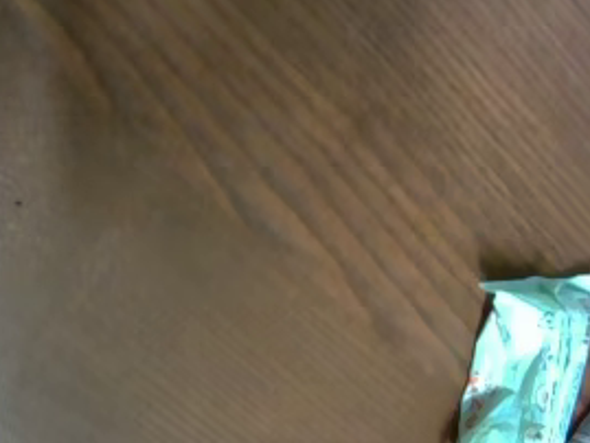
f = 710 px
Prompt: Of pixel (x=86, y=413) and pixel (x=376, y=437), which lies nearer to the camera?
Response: Pixel (x=86, y=413).

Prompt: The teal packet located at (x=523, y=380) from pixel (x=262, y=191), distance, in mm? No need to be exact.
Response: I get 153 mm.

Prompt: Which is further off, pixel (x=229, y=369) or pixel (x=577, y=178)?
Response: That's pixel (x=577, y=178).

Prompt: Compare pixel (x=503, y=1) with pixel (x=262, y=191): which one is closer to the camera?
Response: Should be pixel (x=262, y=191).

